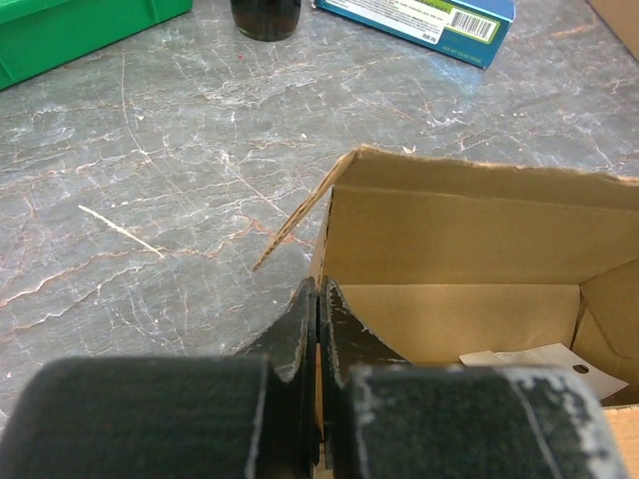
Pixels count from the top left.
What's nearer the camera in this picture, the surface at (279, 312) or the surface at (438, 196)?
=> The surface at (438, 196)
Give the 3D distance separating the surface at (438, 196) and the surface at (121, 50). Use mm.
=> 322 millimetres
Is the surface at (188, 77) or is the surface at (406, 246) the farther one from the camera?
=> The surface at (188, 77)
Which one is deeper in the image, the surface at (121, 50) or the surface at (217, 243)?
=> The surface at (121, 50)
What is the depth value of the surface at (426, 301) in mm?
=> 220 millimetres
